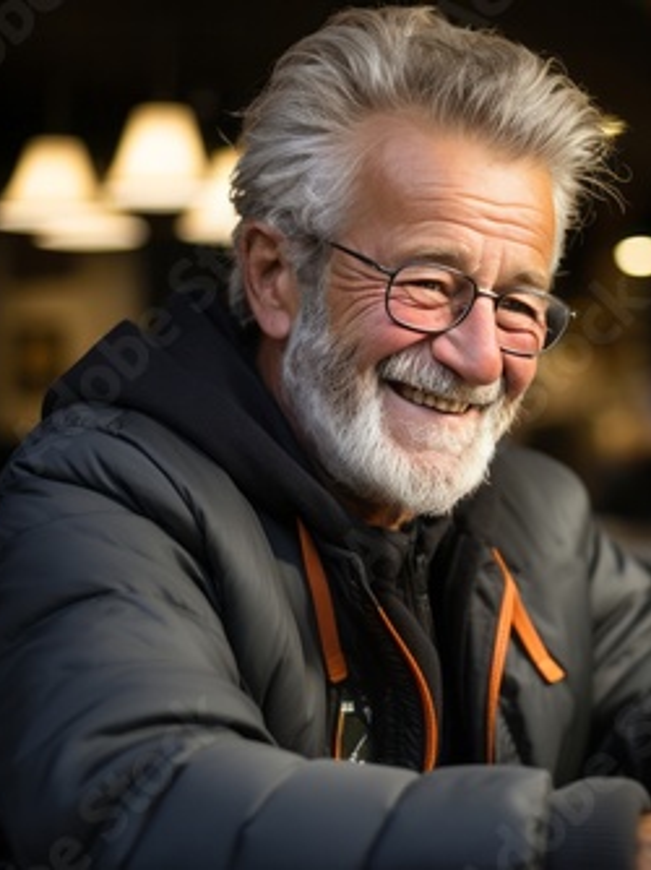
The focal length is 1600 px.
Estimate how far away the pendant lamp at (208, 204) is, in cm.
552.7
